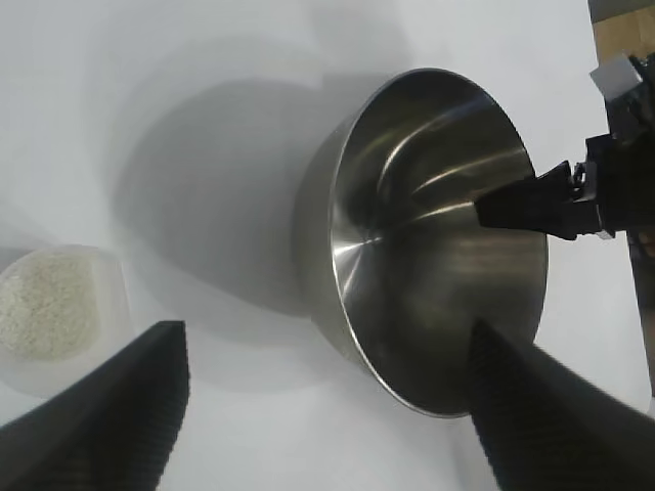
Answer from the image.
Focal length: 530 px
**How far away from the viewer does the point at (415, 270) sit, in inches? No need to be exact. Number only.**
16

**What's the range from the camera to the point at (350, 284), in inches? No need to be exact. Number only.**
16

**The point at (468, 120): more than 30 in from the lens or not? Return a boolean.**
false

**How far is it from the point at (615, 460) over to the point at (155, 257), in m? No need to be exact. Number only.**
0.33

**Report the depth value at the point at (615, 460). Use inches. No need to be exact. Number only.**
3

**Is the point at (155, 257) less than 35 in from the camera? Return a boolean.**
true

